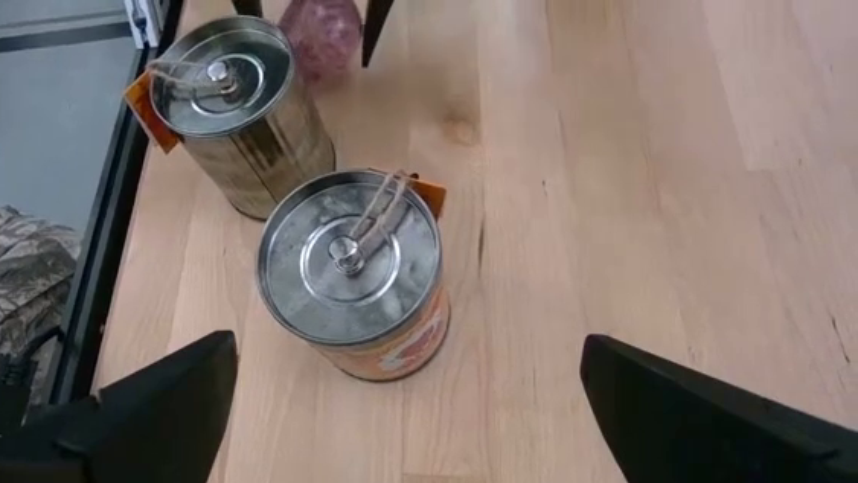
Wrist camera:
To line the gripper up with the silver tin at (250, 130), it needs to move 0.067 meters left.
